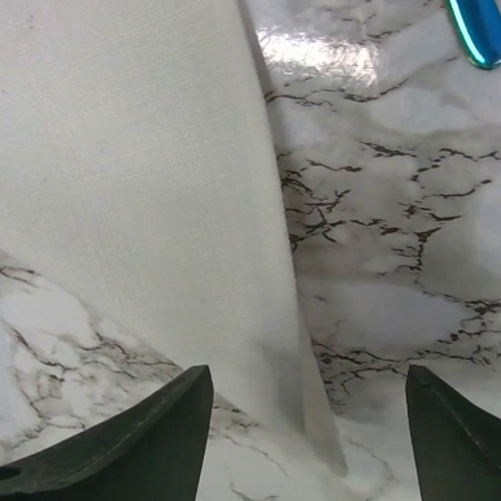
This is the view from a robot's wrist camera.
(1) How much lateral travel brings the tool tip in line with the rolled-up cream cloth napkin at pixel x=88, y=133?
Solution: Close to 0.072 m left.
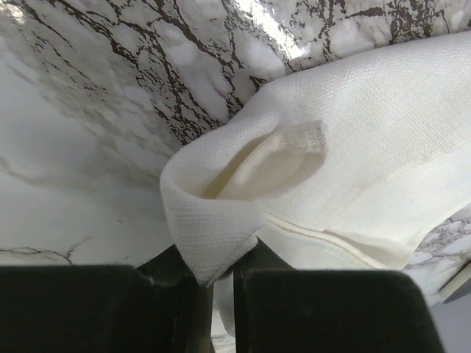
(2) How much lateral travel brings the tool tip in line with the cream soft cloth napkin at pixel x=344, y=161?
Solution: Close to 0.062 m right.
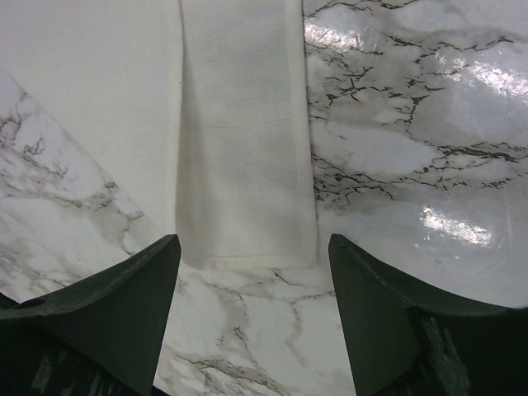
(3) How much lateral travel brings the tool tip in line with the cream soft cloth napkin at pixel x=187, y=109?
Solution: Close to 0.043 m left.
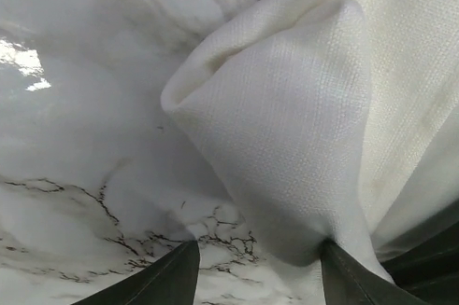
(4) How much lateral travel brings the tool tip in line with the cream soft cloth napkin at pixel x=356, y=104?
Solution: Close to 0.031 m right.
